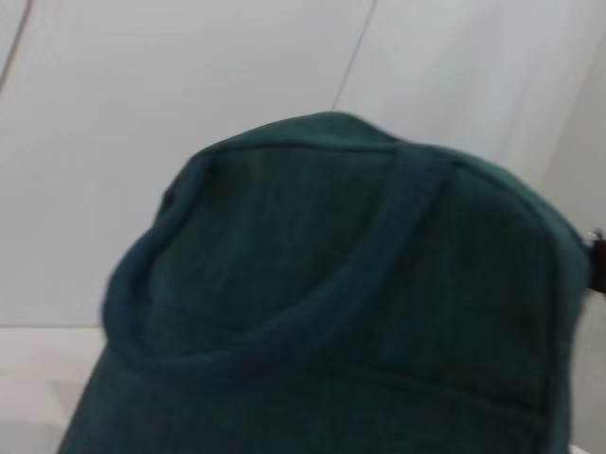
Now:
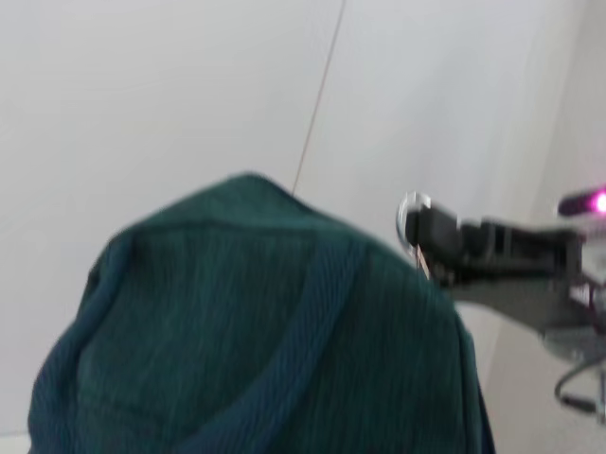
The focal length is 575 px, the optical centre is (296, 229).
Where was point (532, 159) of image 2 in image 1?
[554, 110]
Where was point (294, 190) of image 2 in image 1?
hidden
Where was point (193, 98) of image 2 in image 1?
[239, 25]
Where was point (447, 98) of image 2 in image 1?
[480, 41]
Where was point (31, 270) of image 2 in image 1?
[82, 181]
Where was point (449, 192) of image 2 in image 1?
[469, 137]
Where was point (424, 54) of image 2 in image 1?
out of view
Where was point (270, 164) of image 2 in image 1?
[304, 96]
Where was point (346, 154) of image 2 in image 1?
[376, 92]
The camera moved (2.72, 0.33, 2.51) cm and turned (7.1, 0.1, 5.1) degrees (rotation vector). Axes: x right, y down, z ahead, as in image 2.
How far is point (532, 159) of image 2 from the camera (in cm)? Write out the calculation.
Match in image 1: (554, 110)
Lens distortion: small
Corrected for the turn = (554, 110) rotated by (-7.1, -0.1, -5.1) degrees = (539, 161)
Disparity in x = 539 - 532 = 7 px, too small to triangulate
Estimated depth ~ 151.2 cm
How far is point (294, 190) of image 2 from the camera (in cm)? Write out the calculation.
Match in image 1: hidden, so can't triangulate
Estimated depth ~ 68.5 cm
